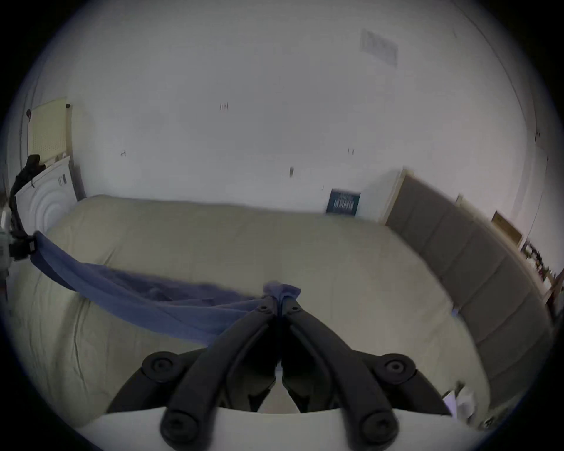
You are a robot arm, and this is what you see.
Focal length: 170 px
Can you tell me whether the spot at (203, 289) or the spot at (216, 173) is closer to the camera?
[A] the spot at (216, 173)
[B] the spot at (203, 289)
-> B
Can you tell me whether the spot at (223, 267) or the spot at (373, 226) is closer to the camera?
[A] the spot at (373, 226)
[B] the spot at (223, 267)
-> B
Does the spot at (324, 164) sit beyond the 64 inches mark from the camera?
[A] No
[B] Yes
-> A
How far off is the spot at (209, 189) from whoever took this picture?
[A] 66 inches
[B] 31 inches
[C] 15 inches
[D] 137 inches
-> B
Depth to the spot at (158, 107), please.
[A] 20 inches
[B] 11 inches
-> A
